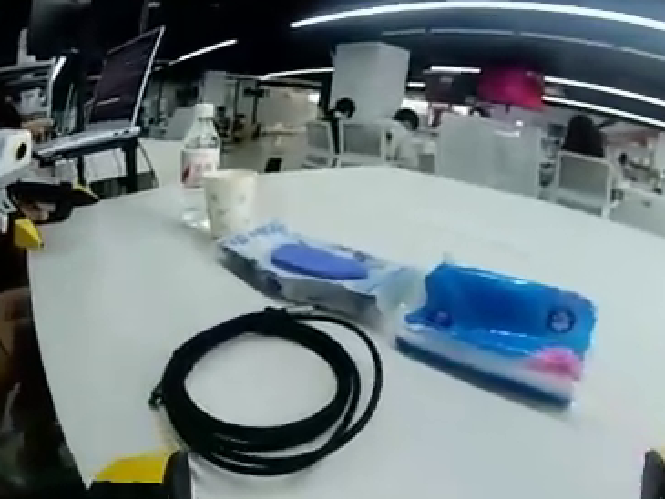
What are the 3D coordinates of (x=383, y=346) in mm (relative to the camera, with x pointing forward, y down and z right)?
(281, 73, 37)

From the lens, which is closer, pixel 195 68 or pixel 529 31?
pixel 529 31

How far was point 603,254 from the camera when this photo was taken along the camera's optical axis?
1.833ft

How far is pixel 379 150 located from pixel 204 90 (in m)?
3.273

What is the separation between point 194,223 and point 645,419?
576 millimetres

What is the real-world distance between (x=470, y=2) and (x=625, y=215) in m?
2.867

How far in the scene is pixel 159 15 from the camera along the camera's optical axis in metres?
4.332

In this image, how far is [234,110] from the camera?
520.6 cm

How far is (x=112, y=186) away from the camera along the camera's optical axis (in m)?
1.910

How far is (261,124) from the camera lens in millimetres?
5212

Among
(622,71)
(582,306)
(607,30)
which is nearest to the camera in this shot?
(582,306)

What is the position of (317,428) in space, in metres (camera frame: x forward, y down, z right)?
(0.189, 0.093, -0.011)

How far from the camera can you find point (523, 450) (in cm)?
17.5

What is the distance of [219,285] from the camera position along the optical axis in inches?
14.75

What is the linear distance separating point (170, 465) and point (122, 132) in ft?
2.820

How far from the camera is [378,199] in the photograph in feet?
2.625

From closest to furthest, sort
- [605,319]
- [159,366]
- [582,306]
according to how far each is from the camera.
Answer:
[582,306] → [159,366] → [605,319]

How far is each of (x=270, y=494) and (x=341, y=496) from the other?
3.4 centimetres

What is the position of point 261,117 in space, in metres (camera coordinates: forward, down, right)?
(5.219, -1.859, -1.055)

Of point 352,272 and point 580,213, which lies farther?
point 580,213

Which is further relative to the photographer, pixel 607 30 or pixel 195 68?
pixel 195 68

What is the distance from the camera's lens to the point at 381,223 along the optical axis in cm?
61.9

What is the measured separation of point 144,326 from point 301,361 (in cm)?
14.1
